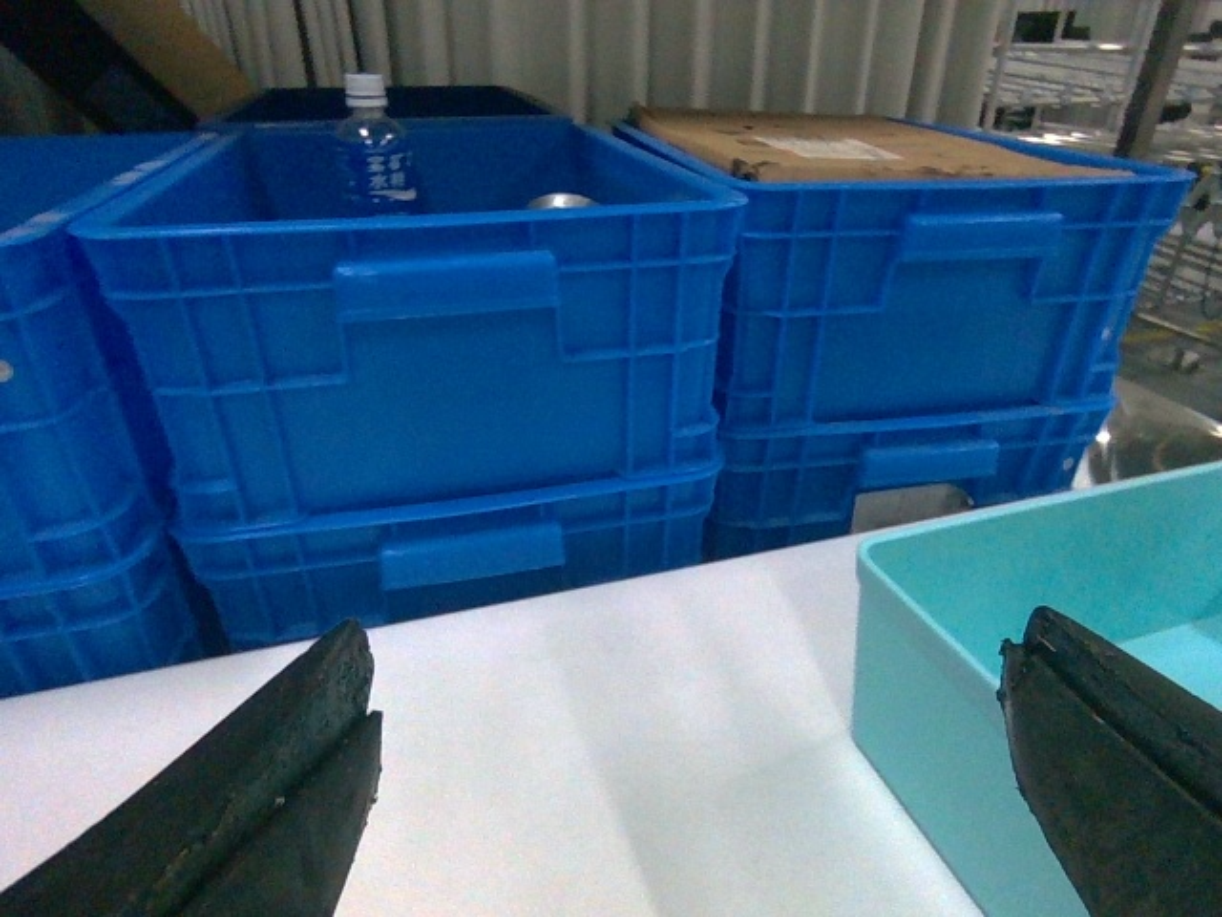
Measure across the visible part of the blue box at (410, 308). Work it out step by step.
True size ≈ 29.1 cm
Edges: (134, 341), (724, 271)
Size in pixels = sqrt((724 - 134)^2 + (341 - 271)^2) = 594 px
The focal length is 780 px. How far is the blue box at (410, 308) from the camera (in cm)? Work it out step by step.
Distance from the camera = focal length * true size / size in pixels = 780 * 29.1 / 594 = 38.2 cm
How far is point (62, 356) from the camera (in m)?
0.341
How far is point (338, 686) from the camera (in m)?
0.090
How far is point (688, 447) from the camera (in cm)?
46.6
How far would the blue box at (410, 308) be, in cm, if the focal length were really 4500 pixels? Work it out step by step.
Distance from the camera = focal length * true size / size in pixels = 4500 * 29.1 / 594 = 220.5 cm
